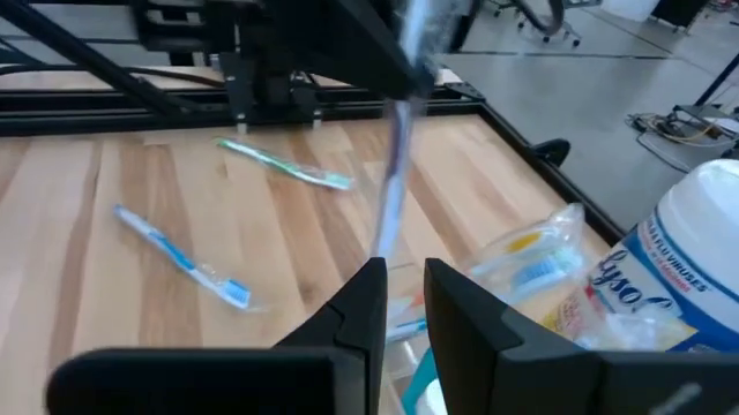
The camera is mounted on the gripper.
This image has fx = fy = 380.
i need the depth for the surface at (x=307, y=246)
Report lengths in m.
Roughly 0.397 m from the viewpoint.
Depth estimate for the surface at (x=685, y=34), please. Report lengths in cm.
That's 541.0 cm.
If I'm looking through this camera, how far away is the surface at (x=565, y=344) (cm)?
The surface at (x=565, y=344) sits about 6.1 cm away.
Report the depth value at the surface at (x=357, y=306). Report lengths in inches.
Approximately 2.9 in.
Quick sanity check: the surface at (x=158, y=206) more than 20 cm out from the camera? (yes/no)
yes
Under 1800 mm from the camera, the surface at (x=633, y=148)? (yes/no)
no
